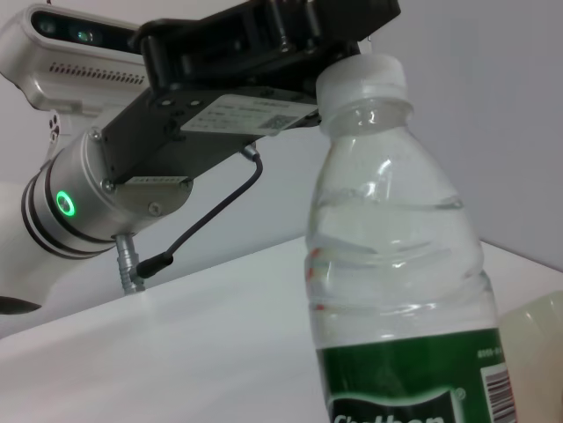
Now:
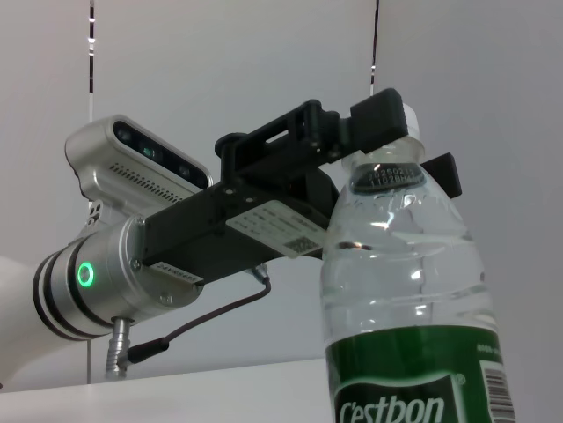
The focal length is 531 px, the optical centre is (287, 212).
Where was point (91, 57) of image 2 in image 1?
out of view
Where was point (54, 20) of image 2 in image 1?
out of view
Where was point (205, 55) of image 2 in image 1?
out of view
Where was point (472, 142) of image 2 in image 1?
out of view
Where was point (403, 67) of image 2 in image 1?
out of view
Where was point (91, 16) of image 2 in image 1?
out of view
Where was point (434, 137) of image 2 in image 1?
out of view
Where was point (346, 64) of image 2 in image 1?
out of view
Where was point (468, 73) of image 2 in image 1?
out of view
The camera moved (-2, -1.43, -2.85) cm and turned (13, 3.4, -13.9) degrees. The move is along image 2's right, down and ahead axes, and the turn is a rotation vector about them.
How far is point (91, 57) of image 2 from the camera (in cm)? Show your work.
In image 1: out of view, so can't triangulate
Estimated depth ≈ 68.4 cm
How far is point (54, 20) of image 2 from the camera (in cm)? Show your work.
In image 1: out of view, so can't triangulate
Estimated depth ≈ 66.5 cm
